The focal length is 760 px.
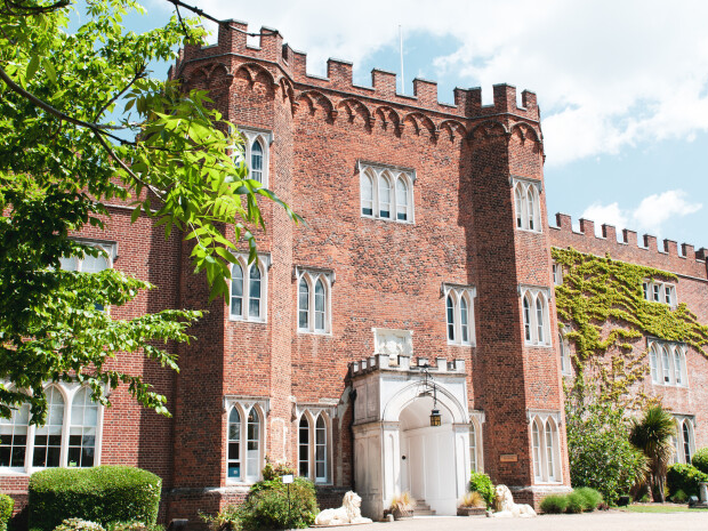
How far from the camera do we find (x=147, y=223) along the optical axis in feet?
64.4

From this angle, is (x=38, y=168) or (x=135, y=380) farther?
(x=135, y=380)

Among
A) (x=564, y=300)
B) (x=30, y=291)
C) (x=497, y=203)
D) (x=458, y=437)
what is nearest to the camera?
(x=30, y=291)

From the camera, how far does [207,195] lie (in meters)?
4.35

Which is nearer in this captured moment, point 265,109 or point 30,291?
point 30,291

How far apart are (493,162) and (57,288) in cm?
1846

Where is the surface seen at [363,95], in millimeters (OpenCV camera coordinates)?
(297, -5213, 23412)

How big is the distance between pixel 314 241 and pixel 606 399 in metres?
14.1

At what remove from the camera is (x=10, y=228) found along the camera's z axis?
767 cm

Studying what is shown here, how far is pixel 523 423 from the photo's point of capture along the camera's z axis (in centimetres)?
2191

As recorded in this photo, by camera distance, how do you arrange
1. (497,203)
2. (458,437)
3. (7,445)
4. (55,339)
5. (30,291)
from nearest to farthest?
(30,291), (55,339), (7,445), (458,437), (497,203)

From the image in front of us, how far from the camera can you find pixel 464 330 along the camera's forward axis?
23.0 metres

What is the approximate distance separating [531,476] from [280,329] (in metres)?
8.21

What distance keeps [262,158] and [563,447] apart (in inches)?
475

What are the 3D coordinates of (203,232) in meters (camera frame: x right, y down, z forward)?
(-0.87, -0.19, 4.40)

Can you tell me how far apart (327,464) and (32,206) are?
550 inches

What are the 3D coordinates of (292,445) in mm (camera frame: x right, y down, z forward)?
(-1571, 4637, 19621)

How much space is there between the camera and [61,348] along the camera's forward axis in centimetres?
912

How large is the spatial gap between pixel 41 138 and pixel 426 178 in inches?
664

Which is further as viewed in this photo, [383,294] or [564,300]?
[564,300]

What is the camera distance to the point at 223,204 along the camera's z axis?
4.13m

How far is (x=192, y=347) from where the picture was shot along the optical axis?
19.1 metres

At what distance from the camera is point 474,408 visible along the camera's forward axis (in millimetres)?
22252
